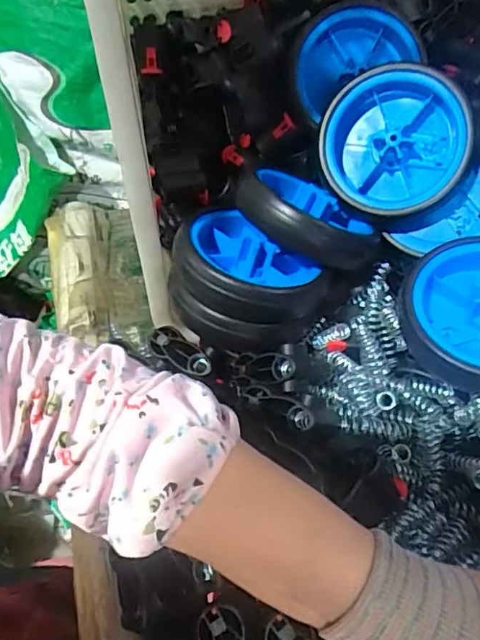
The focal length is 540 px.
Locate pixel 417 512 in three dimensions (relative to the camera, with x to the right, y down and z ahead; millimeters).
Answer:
(128, 139, 390)

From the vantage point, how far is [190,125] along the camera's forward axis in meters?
0.578

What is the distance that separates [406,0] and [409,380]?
38.8cm

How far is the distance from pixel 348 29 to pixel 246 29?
0.107 metres

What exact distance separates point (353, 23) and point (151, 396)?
0.421 meters

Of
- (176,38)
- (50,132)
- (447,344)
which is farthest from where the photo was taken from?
(50,132)

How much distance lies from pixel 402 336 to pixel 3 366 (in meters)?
0.308

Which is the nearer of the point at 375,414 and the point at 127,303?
the point at 375,414

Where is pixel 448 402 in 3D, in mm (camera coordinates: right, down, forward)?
(161, 64, 417)

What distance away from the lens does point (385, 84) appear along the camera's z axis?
46.9 cm

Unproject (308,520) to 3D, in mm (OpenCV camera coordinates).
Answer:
(31, 91, 246)

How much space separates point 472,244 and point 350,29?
9.39 inches

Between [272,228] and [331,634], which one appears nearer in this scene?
[331,634]

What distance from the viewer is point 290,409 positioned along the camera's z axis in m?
0.389

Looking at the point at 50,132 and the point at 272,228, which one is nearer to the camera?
the point at 272,228

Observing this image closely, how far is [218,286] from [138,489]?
0.631ft

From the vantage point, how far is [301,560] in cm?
23.8

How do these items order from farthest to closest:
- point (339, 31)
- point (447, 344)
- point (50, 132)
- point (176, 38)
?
point (50, 132)
point (176, 38)
point (339, 31)
point (447, 344)

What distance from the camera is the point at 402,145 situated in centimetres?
46.4

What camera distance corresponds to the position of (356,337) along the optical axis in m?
0.458

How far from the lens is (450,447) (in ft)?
1.363

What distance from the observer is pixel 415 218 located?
484mm

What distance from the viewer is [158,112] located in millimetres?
570
